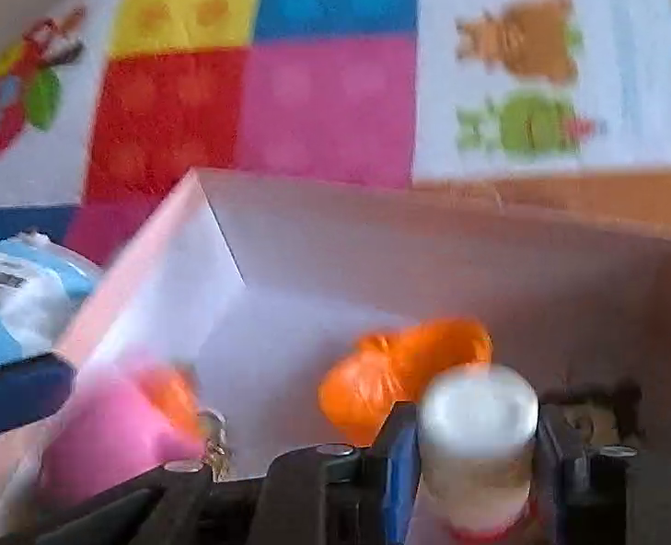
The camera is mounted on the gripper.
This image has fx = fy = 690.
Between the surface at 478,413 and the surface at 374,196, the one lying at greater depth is the surface at 374,196.
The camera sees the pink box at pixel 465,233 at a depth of 225 mm.
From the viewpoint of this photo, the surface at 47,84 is 416 mm away.
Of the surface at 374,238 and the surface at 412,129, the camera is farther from the surface at 412,129.
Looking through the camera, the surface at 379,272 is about 255 mm away.
